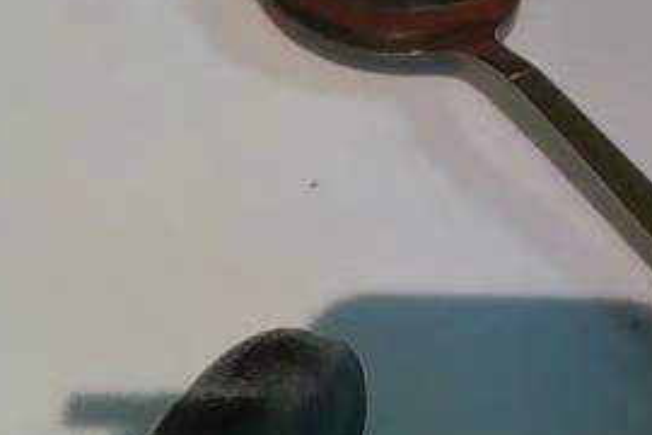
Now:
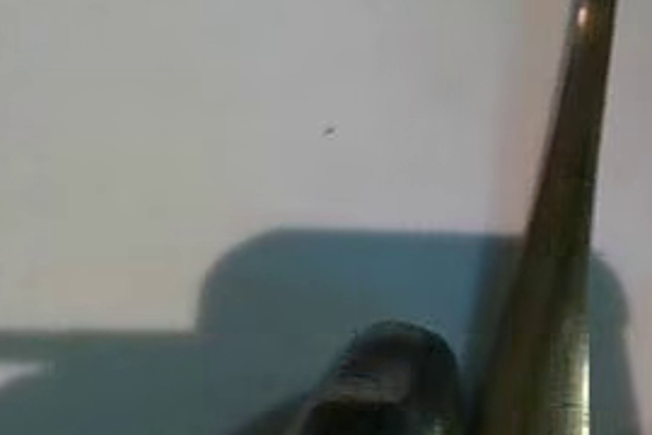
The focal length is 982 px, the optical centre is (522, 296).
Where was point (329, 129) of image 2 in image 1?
[307, 202]
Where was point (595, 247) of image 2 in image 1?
moved
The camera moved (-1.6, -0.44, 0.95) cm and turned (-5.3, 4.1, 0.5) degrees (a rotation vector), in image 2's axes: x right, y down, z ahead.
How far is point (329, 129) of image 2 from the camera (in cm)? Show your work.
In image 1: (307, 202)
Lens distortion: small
Corrected for the turn = (307, 202) rotated by (5.3, -4.1, -0.5) degrees = (227, 109)
Disparity in x = 227 - 329 = -102 px
Pixels from centre = 227 - 522 = -295 px
Depth = (focal length * move right - pixels from centre * move ahead) / disparity = (982 * (-1.6) - (-295) * 0.95) / (-102) = (-1571.2 - (-280.25)) / (-102) = -1290.95 / (-102) = 12.7 cm
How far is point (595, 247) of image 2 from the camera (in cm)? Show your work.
In image 1: it moved, so can't triangulate
Depth by eye ≈ 11.7 cm
